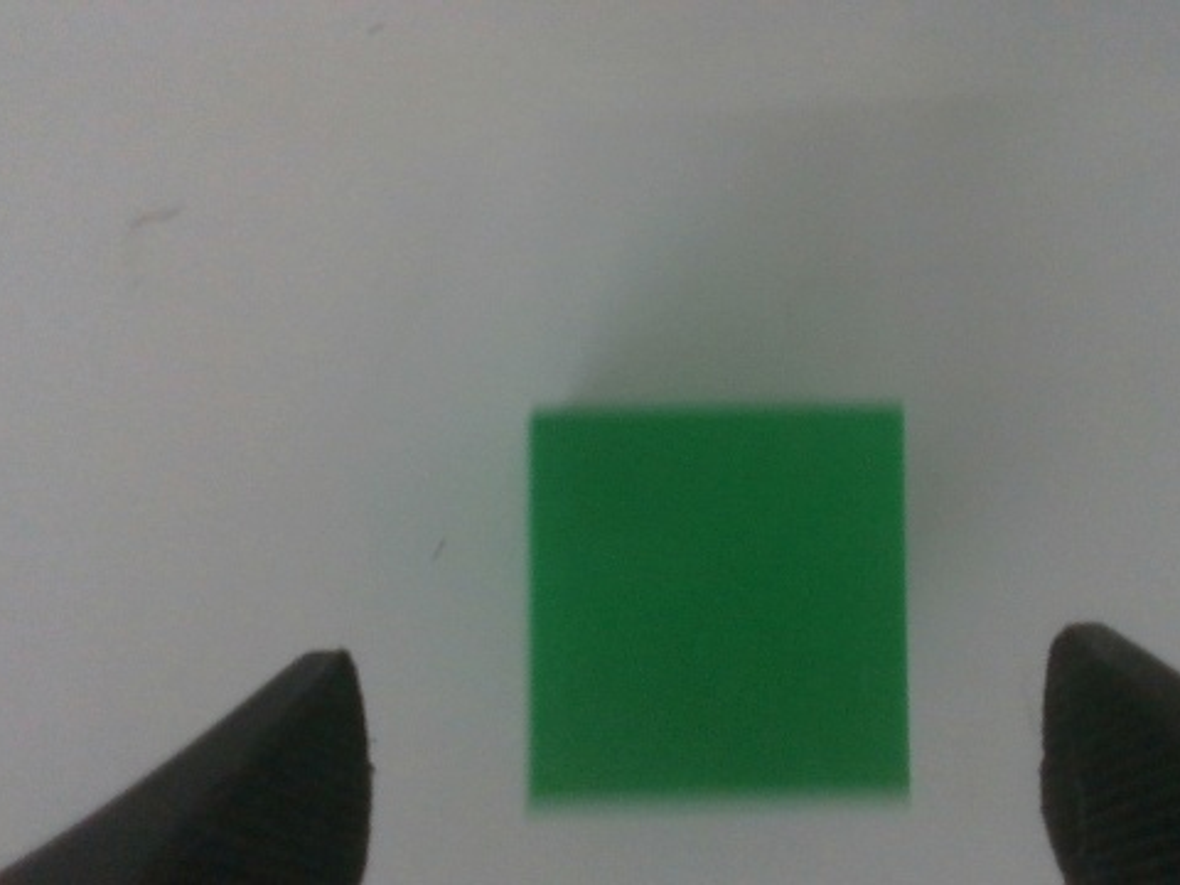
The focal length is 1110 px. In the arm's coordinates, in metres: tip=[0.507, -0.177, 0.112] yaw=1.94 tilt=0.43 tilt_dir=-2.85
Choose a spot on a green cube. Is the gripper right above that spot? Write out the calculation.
Green cube: at (719, 605)
Going straight down, the gripper lands at: (710, 669)
Gap right in the picture ≈ 0.002 m
Gap up in the picture ≈ 0.009 m
Picture right, in the arm's axes = (cos(yaw), sin(yaw)) = (cos(1.94), sin(1.94)) = (-0.361, 0.933)
Picture up, in the arm's axes = (-sin(yaw), cos(yaw)) = (-0.933, -0.361)
Move = gap right × picture right + gap up × picture up = 0.002 × (-0.361, 0.933) + 0.009 × (-0.933, -0.361) = (-0.009, -0.001) m
New position = tip + move = (0.507, -0.177) + (-0.009, -0.001) = (0.498, -0.178) m
Length of the move = √((-0.009)² + (-0.001)²) = 0.009 m
Lined up (within 0.02 m)? 0.009 < 0.02, so yes
